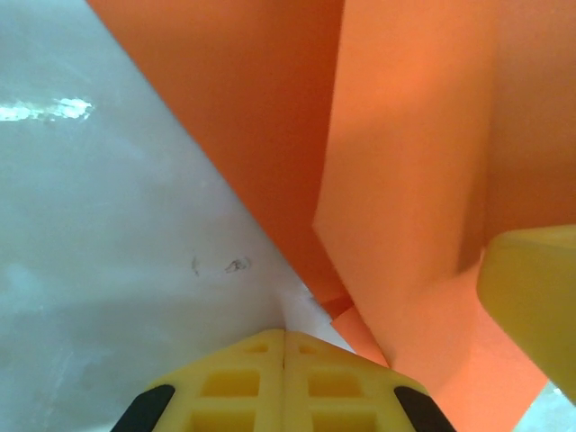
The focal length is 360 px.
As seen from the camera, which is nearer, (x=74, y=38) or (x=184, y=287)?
(x=74, y=38)

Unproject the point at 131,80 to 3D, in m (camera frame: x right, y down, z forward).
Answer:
(-0.028, -0.026, 0.067)

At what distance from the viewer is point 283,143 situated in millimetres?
78

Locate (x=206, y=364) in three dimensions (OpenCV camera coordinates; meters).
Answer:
(-0.015, 0.030, 0.072)

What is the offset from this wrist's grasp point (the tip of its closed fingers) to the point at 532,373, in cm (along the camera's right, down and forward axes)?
(7.6, 1.3, 1.4)

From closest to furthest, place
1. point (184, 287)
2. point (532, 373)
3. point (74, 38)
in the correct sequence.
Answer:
1. point (74, 38)
2. point (184, 287)
3. point (532, 373)

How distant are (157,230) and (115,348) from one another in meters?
0.03

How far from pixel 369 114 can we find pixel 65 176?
0.205 feet

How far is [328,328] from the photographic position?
0.10 metres

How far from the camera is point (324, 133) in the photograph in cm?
8.0

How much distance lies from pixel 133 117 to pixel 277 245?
0.136ft

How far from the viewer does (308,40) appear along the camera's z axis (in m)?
0.07

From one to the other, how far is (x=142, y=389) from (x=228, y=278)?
3.6 centimetres

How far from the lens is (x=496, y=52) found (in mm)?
82

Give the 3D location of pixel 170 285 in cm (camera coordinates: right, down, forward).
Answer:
(-2.6, 1.5, 8.2)

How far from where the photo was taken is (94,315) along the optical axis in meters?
0.08

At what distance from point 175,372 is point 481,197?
3.23 inches

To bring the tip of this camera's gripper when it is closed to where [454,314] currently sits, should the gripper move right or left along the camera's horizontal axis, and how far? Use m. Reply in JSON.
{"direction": "right", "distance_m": 0.046}

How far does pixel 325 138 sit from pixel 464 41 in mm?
37

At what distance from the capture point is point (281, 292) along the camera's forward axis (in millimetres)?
91

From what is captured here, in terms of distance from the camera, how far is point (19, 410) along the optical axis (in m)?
0.08

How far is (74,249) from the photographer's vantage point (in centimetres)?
7.3

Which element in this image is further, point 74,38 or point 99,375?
point 99,375

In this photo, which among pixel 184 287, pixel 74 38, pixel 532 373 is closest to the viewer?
pixel 74 38

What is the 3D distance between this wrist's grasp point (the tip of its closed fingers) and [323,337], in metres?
0.01

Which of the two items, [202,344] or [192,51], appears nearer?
[192,51]

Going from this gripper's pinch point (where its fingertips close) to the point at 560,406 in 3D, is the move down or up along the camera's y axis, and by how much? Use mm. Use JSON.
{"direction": "down", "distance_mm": 42}
